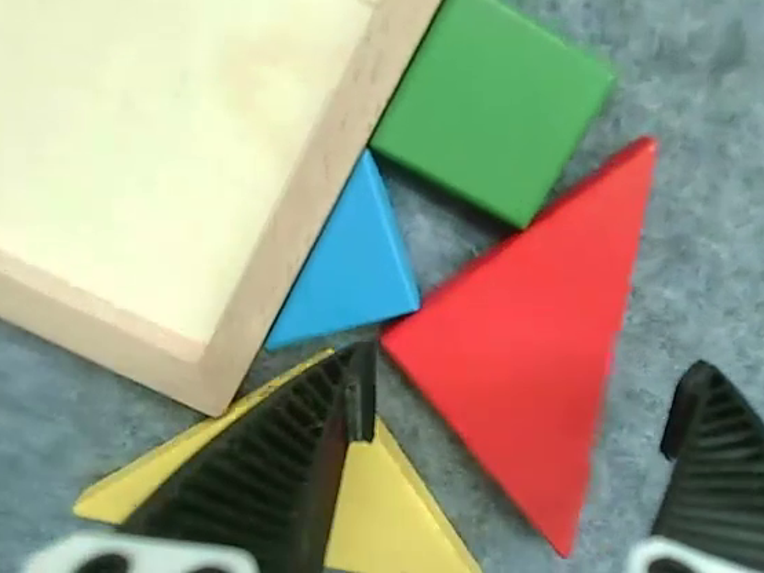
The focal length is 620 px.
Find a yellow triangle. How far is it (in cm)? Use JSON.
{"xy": [373, 504], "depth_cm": 13.6}
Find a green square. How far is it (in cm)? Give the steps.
Position in the image: (494, 102)
Edges: (446, 188), (539, 25)
Size in the image = √((539 - 446)² + (188 - 25)²) = 188 px
Actual size ≈ 3.4 cm
Depth = focal length · actual size / size in the image = 620 · 3.4 / 188 = 11.2 cm
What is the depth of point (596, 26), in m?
0.122
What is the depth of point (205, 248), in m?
0.127
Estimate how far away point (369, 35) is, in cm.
11.4
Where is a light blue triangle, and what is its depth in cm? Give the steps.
Position in the image: (346, 270)
Edges: (314, 248), (418, 301)
Size in the image = √((418 - 314)² + (301 - 248)²) = 117 px
Actual size ≈ 2.4 cm
Depth = focal length · actual size / size in the image = 620 · 2.4 / 117 = 12.7 cm
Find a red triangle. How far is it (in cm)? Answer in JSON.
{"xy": [538, 325], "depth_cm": 12.8}
